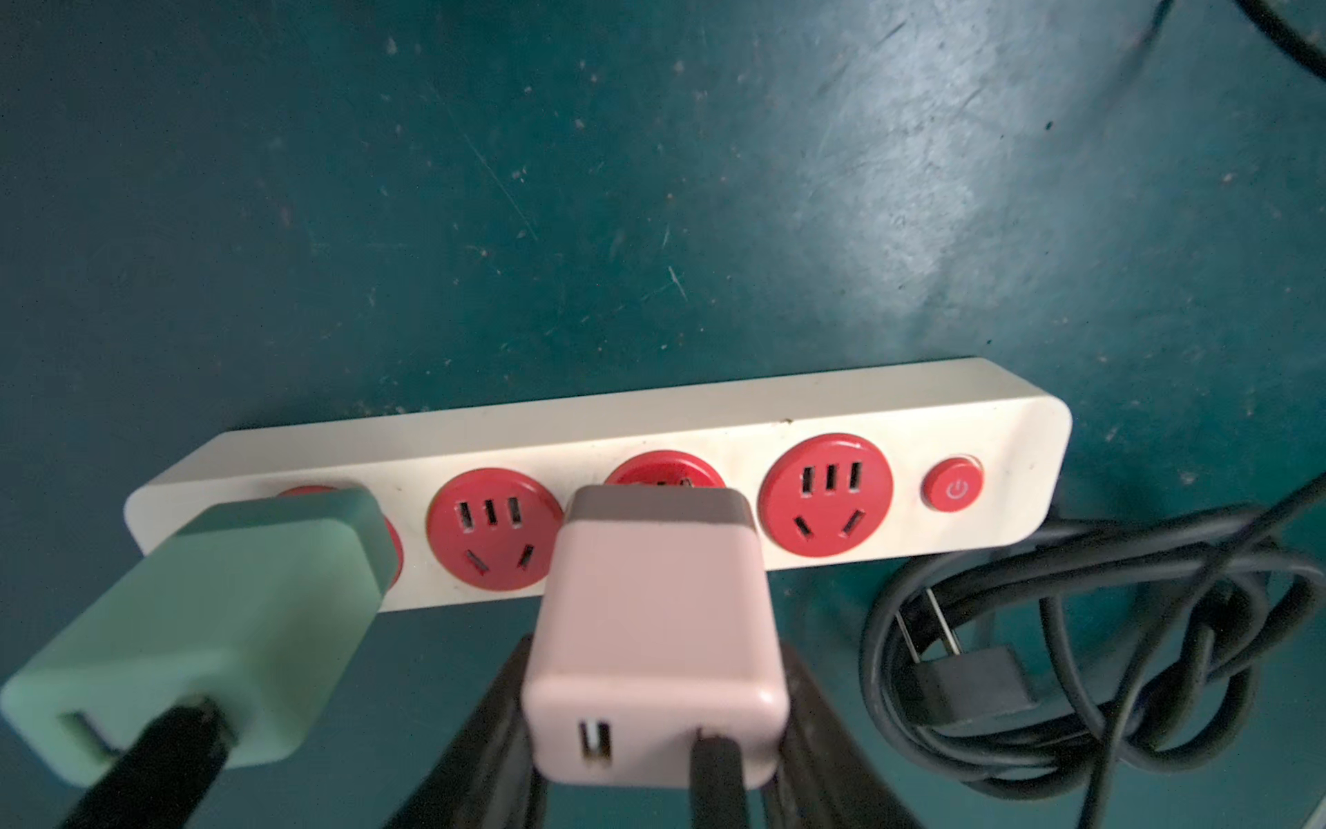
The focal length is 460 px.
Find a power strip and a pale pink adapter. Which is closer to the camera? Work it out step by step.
Power strip: at (718, 423), depth ≈ 11.9 cm
Pale pink adapter: at (645, 611), depth ≈ 7.6 cm
Comparison: 7.6 < 11.9
Answer: pale pink adapter
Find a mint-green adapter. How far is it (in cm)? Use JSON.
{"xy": [216, 611], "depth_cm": 7.9}
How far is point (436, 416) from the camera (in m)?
0.133
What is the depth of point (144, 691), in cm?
7.1
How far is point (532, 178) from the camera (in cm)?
11.7
